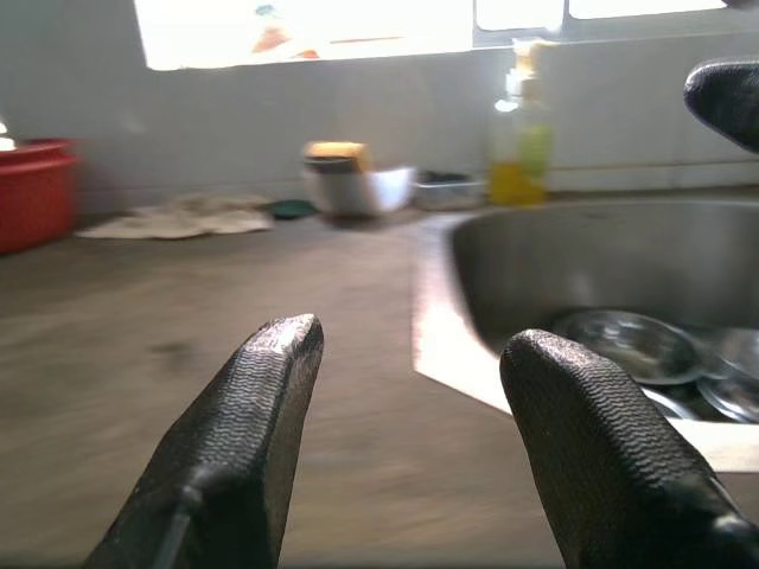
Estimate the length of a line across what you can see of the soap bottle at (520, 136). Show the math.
Actual span: about 19.2 cm
Endpoints: (519, 205), (523, 41)
Apparent span = sqrt((523 - 519)^2 + (205 - 41)^2) = 164 px
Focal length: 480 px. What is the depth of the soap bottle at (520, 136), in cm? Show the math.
Depth = focal length * actual span / apparent span = 480 * 19.2 / 164 = 56.2 cm
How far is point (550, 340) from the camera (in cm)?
9.2
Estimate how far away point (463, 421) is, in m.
0.21
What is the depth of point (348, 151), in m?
0.55
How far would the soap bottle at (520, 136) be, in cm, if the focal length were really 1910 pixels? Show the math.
Depth = focal length * actual span / apparent span = 1910 * 19.2 / 164 = 223.6 cm
